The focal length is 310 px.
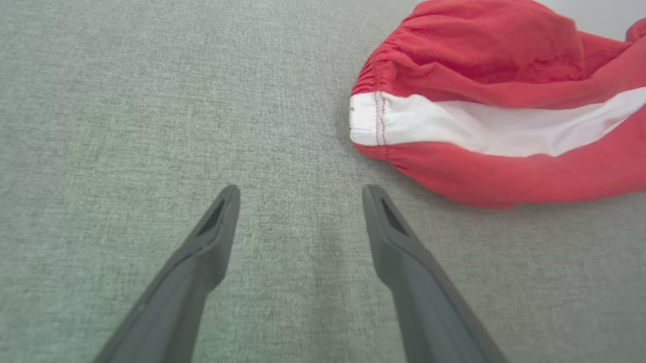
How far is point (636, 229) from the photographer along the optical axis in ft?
0.64

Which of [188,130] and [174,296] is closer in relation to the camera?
[174,296]

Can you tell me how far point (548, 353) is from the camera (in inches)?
5.38

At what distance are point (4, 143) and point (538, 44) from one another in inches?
10.03

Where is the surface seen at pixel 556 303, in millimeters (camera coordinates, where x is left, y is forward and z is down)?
(-112, 150, 59)

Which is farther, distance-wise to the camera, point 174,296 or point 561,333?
point 561,333

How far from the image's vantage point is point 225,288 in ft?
0.35

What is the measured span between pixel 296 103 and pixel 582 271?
17.6cm

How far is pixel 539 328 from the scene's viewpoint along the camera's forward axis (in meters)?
0.14

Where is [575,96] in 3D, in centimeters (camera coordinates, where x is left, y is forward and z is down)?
(-14.3, 17.8, -4.8)

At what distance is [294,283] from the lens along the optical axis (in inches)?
4.60

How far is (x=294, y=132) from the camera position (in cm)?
15.4

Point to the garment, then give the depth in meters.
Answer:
(512, 103), 0.165 meters

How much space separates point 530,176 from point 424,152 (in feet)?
0.18

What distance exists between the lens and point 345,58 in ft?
0.67

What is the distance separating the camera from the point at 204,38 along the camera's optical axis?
6.96 inches

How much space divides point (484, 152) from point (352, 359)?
0.387 ft

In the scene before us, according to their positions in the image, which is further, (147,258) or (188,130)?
(188,130)
